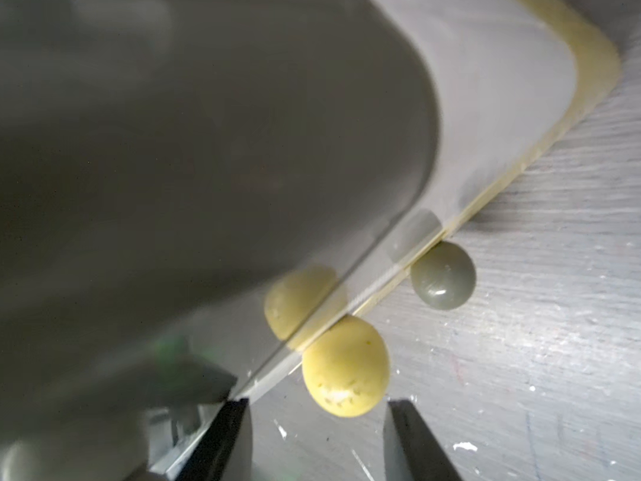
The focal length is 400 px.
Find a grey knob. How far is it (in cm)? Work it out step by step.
Location: (442, 275)
Edge pixels: (420, 298), (470, 257)
Span in pixels = √((470 − 420)² + (298 − 257)²) = 65 px
Real span ≈ 2.7 cm
Depth = focal length × real span ÷ span in pixels = 400 × 2.7 ÷ 65 = 16.6 cm
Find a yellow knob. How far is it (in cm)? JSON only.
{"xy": [345, 364], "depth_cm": 12.2}
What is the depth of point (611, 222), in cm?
16.2
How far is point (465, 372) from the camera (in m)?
0.229
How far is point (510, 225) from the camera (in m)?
0.190
